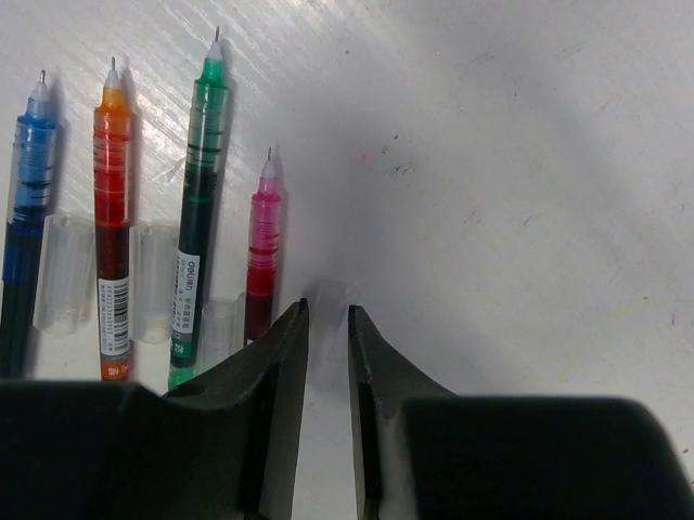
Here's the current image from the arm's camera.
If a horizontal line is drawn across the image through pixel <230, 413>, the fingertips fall above it.
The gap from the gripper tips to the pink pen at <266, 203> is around 1.8 inches.
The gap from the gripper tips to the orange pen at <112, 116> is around 3.5 inches.
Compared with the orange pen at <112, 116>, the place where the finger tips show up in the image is lower.
